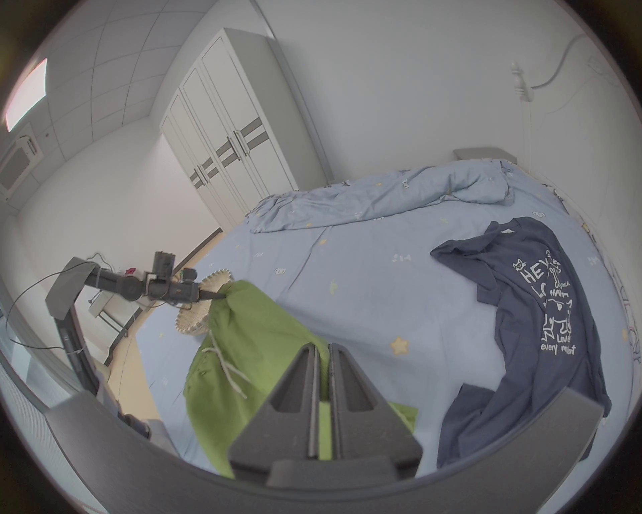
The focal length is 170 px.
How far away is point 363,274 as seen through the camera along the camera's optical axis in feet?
1.473

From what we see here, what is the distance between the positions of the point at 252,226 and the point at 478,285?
3.608 feet

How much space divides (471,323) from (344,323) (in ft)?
0.840

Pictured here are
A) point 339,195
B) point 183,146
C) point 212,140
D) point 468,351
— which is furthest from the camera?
point 183,146

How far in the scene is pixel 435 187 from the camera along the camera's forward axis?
0.554m

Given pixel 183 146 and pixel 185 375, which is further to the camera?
pixel 183 146

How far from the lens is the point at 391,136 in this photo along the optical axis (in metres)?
1.166

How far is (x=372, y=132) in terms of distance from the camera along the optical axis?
121.1cm

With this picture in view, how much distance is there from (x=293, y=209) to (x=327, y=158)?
94.7 centimetres

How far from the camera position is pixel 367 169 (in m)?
1.459

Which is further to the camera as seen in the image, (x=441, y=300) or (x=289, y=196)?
(x=289, y=196)

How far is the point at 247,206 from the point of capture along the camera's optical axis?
5.595ft

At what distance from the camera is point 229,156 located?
52.48 inches

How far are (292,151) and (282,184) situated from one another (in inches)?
11.16

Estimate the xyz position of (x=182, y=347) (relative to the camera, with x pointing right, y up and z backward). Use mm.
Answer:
(-487, -319, -466)

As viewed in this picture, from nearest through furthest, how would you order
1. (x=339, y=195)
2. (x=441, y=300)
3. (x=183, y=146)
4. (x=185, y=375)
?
(x=441, y=300)
(x=185, y=375)
(x=339, y=195)
(x=183, y=146)

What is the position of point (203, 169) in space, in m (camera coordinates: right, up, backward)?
(-1.284, 0.968, -1.561)

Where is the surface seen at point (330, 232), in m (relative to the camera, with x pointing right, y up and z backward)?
(0.041, 0.098, -0.680)

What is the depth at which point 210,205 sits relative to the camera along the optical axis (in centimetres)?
195.8

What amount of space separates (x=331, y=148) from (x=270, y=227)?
1059 millimetres

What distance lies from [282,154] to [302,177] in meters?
0.258

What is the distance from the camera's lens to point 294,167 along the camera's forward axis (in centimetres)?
126.6

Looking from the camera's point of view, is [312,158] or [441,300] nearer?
[441,300]
